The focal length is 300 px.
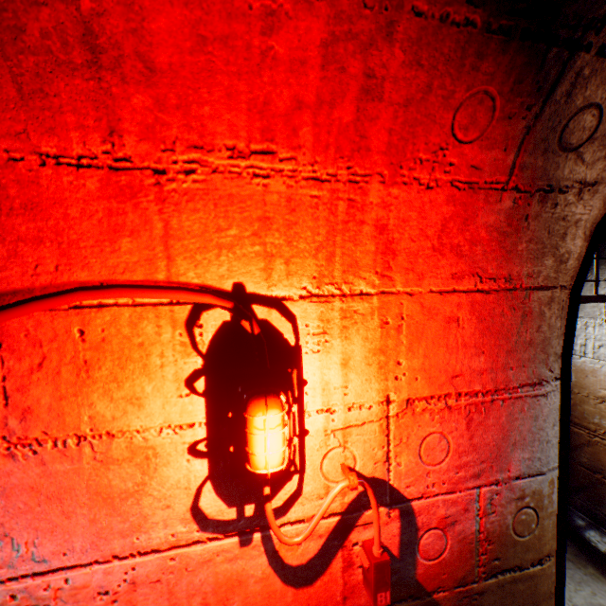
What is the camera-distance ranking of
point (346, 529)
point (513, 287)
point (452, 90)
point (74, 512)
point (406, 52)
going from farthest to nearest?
point (513, 287), point (346, 529), point (74, 512), point (452, 90), point (406, 52)

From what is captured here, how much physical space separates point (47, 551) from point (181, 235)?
0.86 metres

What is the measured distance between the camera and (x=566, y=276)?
3.42ft

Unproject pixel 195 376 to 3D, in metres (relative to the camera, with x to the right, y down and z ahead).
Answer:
(-0.29, 0.20, 0.81)

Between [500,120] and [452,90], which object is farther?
[500,120]

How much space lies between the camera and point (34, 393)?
2.40ft

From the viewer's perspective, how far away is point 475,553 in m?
1.05

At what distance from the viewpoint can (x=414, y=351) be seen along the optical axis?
3.11ft

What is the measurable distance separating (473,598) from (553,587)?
374mm

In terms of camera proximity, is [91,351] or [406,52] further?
[91,351]

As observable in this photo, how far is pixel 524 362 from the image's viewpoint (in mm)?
1047

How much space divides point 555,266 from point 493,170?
431mm

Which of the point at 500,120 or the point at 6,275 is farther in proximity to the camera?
the point at 500,120

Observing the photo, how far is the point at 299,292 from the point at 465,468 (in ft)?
2.71

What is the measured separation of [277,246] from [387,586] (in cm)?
102

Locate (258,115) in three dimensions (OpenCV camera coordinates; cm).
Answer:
(-10, -42, 67)

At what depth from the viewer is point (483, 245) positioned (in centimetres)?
93

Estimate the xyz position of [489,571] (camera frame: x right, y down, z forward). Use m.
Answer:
(0.65, 0.94, 1.06)

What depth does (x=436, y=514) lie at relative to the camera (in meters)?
1.00

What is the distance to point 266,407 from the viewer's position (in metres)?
0.69

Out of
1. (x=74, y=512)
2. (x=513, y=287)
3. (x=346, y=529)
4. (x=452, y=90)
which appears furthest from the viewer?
(x=513, y=287)

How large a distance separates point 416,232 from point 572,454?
10.8 feet

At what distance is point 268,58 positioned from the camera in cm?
61
